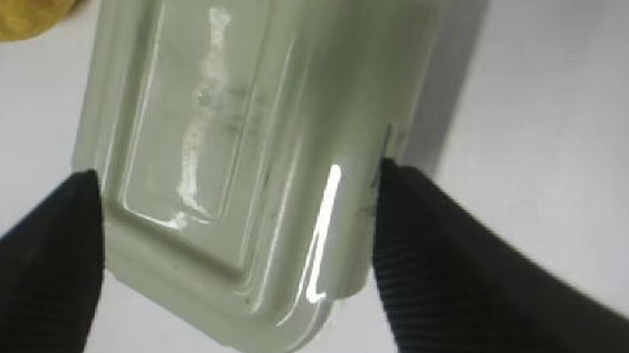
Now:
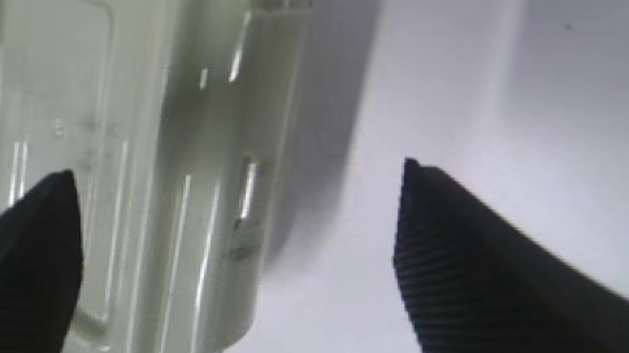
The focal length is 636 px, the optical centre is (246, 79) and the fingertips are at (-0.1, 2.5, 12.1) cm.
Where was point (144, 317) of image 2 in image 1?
[283, 262]
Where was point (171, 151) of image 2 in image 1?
[323, 115]
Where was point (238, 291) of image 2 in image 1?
[367, 244]
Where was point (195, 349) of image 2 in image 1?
[328, 292]
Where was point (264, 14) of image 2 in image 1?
[419, 2]
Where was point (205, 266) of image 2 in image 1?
[345, 218]
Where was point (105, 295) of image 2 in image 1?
[242, 245]
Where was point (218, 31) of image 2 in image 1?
[377, 14]
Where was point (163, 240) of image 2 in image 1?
[307, 193]
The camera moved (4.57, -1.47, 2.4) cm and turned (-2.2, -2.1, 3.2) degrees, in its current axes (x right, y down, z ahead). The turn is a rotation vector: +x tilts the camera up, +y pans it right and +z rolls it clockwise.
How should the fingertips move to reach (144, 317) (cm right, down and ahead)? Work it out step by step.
Match in image 1: (283, 262)
Lens distortion: small
Corrected for the turn = (283, 262) rotated by (2.2, 2.1, -3.2) degrees = (315, 233)
Parallax in x = 315 - 144 = 171 px
Pixels from centre = 315 - 246 = 69 px
Depth = (focal length · move right - pixels from centre · move ahead) / parallax = (636 · 4.57 - 69 · 2.4) / 171 = (2906.52 - 165.6) / 171 = 2740.92 / 171 = 16.0 cm
Right of the camera = (x - centre x) · depth / focal length = (144 - 246) · 16.0 / 636 = -2.6 cm
Down from the camera = (y - centre y) · depth / focal length = (317 - 79) · 16.0 / 636 = 6.0 cm
Offset = (right, down, depth) - fingertips = (-2.6, 6.0, 16.0) - (-0.1, 2.5, 12.1) = (-2.5, 3.5, 3.9) cm
Would closing now pinch that exact spot? no
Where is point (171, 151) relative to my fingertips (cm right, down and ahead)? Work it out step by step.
Match in image 1: (323, 115)
Lens distortion: small
Corrected for the turn = (323, 115) rotated by (2.2, 2.1, -3.2) degrees = (348, 86)
Parallax in x = 348 - 171 = 177 px
Pixels from centre = 348 - 246 = 102 px
Depth = (focal length · move right - pixels from centre · move ahead) / parallax = (636 · 4.57 - 102 · 2.4) / 177 = (2906.52 - 244.8) / 177 = 2661.72 / 177 = 15.0 cm
Right of the camera = (x - centre x) · depth / focal length = (171 - 246) · 15.0 / 636 = -1.8 cm
Down from the camera = (y - centre y) · depth / focal length = (151 - 79) · 15.0 / 636 = 1.7 cm
Offset = (right, down, depth) - fingertips = (-1.8, 1.7, 15.0) - (-0.1, 2.5, 12.1) = (-1.7, -0.8, 2.9) cm
Would closing now pinch that exact spot? no
